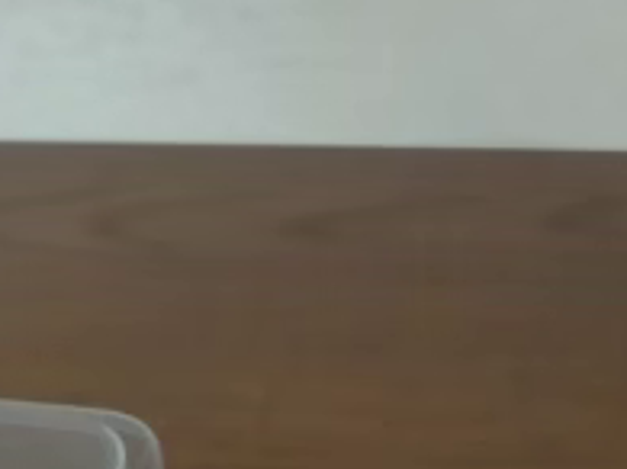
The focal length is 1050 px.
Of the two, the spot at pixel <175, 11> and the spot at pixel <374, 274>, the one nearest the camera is the spot at pixel <374, 274>.
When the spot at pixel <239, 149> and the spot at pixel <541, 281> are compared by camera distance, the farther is the spot at pixel <239, 149>.
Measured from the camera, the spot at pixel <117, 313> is forty-eight centimetres away.
